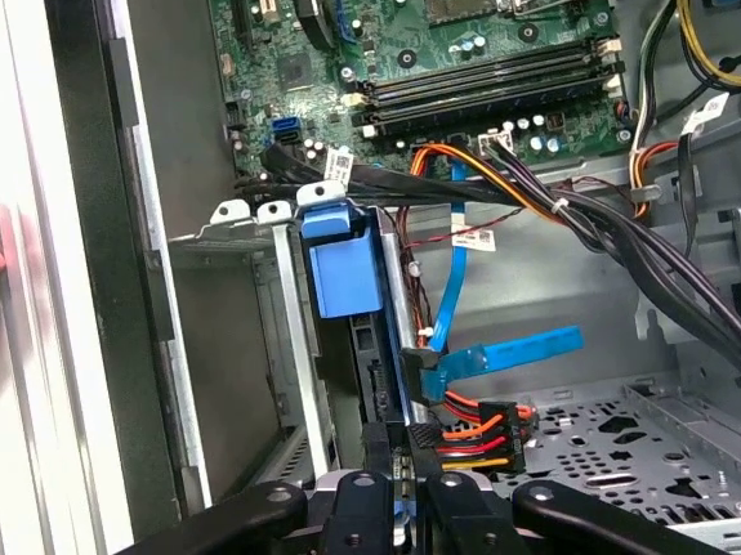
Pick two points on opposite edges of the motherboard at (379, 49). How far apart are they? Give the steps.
Physical size ≈ 24.2 cm
Edges: (218, 57), (614, 39)
Size in the image = √((614 − 218)² + (57 − 39)²) = 396 px
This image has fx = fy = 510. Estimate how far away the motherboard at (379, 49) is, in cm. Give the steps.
Depth = focal length × physical size ÷ size in the image = 510 × 24.2 ÷ 396 = 31.2 cm
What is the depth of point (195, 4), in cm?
30.3
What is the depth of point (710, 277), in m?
0.30
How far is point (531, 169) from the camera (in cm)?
30.9
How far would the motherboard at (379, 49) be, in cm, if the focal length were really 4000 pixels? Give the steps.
Depth = focal length × physical size ÷ size in the image = 4000 × 24.2 ÷ 396 = 244.4 cm
